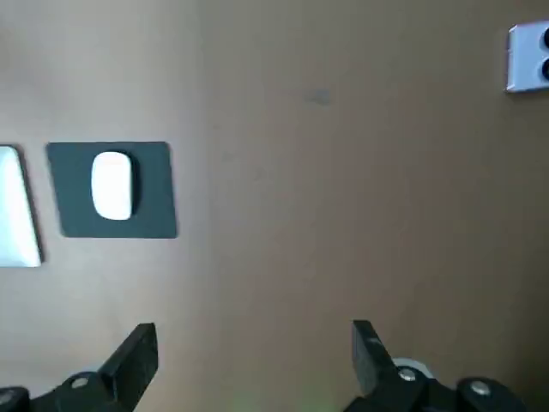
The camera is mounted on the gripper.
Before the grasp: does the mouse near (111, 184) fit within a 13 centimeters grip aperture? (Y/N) Y
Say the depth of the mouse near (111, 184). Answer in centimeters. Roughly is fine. 53
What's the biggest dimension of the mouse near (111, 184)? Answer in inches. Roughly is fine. 4
